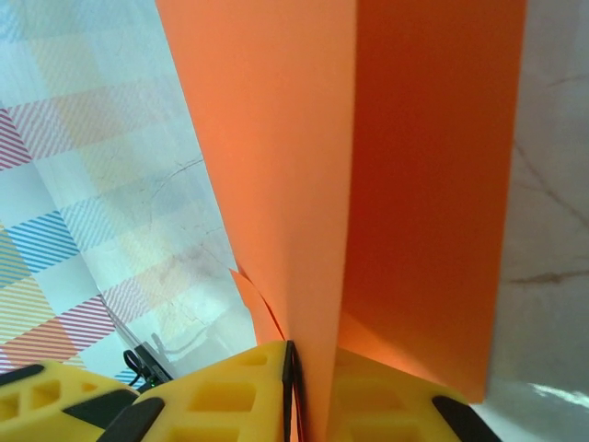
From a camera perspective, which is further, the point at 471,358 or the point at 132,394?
the point at 132,394

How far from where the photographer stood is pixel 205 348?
24.7cm

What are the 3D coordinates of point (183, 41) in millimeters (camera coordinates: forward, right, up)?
(104, -31, 52)

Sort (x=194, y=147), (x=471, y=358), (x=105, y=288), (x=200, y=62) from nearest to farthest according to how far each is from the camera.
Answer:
(x=471, y=358) < (x=200, y=62) < (x=194, y=147) < (x=105, y=288)

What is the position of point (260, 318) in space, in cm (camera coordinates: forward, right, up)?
(14.3, -1.2, -3.8)

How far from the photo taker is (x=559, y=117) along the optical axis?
0.049 meters

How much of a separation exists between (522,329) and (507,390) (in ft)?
0.058

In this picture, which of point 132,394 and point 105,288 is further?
point 105,288

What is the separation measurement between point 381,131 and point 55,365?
15.8 centimetres

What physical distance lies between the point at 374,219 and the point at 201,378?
0.154ft

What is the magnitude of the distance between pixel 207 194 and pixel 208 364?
6.64 inches

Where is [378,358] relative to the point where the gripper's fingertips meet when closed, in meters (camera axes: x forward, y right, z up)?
(0.002, 0.022, -0.001)

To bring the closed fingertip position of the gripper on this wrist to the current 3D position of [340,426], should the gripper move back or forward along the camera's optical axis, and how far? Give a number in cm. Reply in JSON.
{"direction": "back", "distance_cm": 3.9}

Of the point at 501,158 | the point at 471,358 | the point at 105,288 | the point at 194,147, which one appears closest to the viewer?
the point at 501,158

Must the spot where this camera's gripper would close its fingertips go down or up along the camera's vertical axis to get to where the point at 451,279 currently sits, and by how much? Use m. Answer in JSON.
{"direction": "up", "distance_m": 0.024}

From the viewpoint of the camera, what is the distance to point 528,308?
64mm

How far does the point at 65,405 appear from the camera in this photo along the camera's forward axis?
0.437ft

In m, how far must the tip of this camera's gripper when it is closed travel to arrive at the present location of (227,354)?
0.136

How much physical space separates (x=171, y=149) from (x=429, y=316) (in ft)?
0.383

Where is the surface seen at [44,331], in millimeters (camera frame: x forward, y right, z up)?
(628, -431, -191)

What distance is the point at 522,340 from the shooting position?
0.221ft

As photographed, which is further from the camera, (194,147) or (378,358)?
(194,147)

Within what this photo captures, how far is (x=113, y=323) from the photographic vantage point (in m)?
0.698

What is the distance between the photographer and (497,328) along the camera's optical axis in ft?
0.230

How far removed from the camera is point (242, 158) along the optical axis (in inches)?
4.07

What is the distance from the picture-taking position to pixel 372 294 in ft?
0.284

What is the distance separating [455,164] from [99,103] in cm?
19.2
